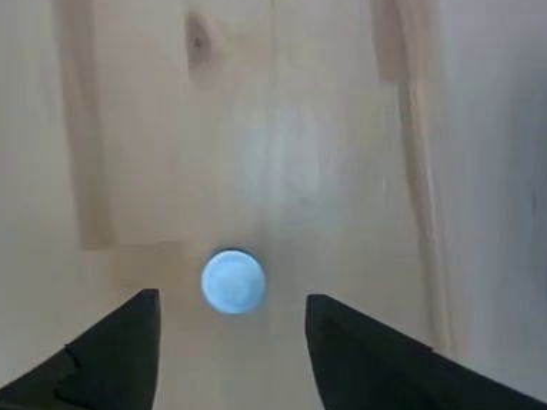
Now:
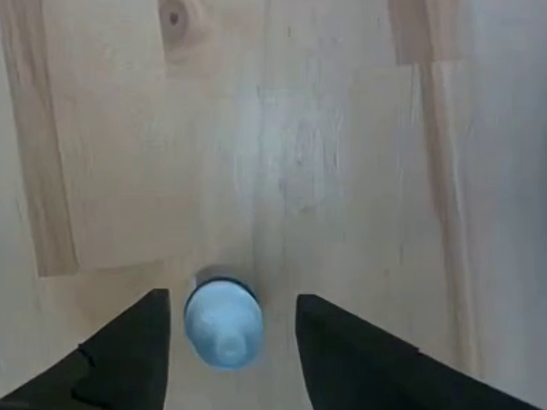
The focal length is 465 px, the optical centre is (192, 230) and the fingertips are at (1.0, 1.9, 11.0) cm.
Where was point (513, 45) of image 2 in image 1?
[476, 65]
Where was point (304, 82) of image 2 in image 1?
[304, 95]
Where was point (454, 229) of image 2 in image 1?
[428, 219]
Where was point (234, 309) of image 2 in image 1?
[242, 268]
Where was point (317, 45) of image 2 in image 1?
[315, 65]
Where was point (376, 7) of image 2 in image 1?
[363, 37]
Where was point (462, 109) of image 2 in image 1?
[434, 120]
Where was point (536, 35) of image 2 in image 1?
[495, 58]
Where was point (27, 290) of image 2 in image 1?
[72, 261]
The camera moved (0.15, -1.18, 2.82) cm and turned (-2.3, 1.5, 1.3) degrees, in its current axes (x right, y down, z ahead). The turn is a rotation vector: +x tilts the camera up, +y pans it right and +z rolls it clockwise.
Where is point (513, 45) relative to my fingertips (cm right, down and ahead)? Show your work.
Match in image 1: (476, 65)
Lens distortion: small
With the camera's turn undone = (476, 65) rotated by (2.3, -1.5, -1.3) degrees = (460, 40)
Disparity in x = 460 - 513 = -53 px
Pixels from centre = 460 - 192 = 268 px
Depth = (focal length * move right - pixels from centre * move ahead) / disparity = (465 * 0.15 - 268 * 2.82) / (-53) = (69.75 - 755.76) / (-53) = -686.01 / (-53) = 12.9 cm
Right of the camera = (x - centre x) * depth / focal length = (513 - 192) * 12.9 / 465 = 8.9 cm
Down from the camera = (y - centre y) * depth / focal length = (45 - 230) * 12.9 / 465 = -5.1 cm
Offset = (right, down, depth) - fingertips = (8.9, -5.1, 12.9) - (1.0, 1.9, 11.0) = (7.9, -7.0, 1.9) cm
Would the fingertips close on that exact spot? no
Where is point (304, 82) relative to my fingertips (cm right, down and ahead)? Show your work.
Match in image 1: (304, 95)
Lens distortion: small
With the camera's turn undone = (304, 95) rotated by (2.3, -1.5, -1.3) degrees = (289, 73)
Disparity in x = 289 - 304 = -15 px
Pixels from centre = 289 - 192 = 97 px
Depth = (focal length * move right - pixels from centre * move ahead) / disparity = (465 * 0.15 - 97 * 2.82) / (-15) = (69.75 - 273.54) / (-15) = -203.79 / (-15) = 13.6 cm
Right of the camera = (x - centre x) * depth / focal length = (304 - 192) * 13.6 / 465 = 3.3 cm
Down from the camera = (y - centre y) * depth / focal length = (82 - 230) * 13.6 / 465 = -4.3 cm
Offset = (right, down, depth) - fingertips = (3.3, -4.3, 13.6) - (1.0, 1.9, 11.0) = (2.3, -6.2, 2.6) cm
Would the fingertips close on that exact spot? no
